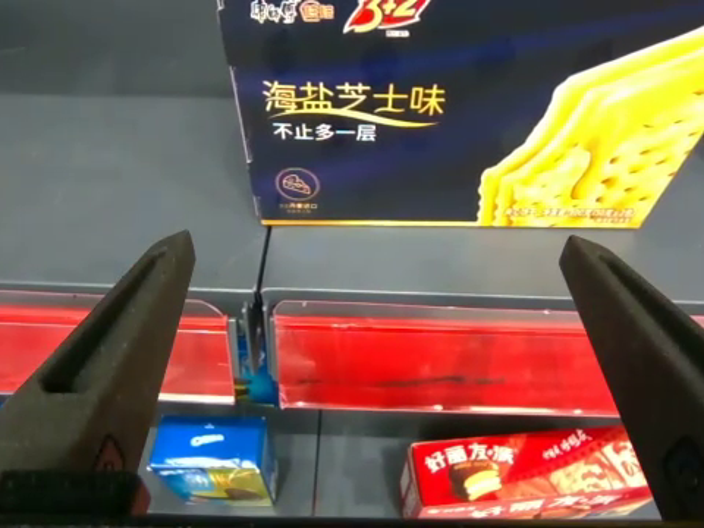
nearer the camera, the dark blue cracker box at (x=467, y=103) or the spot at pixel (x=695, y=456) ... the spot at pixel (x=695, y=456)
nearer the camera, the spot at pixel (x=502, y=464) or the red strip at (x=467, y=352) ... the red strip at (x=467, y=352)
nearer the camera, the spot at pixel (x=525, y=150) or the spot at pixel (x=195, y=115) ... the spot at pixel (x=525, y=150)
nearer the camera, the spot at pixel (x=37, y=156) or the spot at pixel (x=351, y=248) ... the spot at pixel (x=351, y=248)
the spot at pixel (x=522, y=333) depth (from camera) ... 7.0 inches
d(the red strip at (x=467, y=352), the dark blue cracker box at (x=467, y=103)) ... 3.6 inches
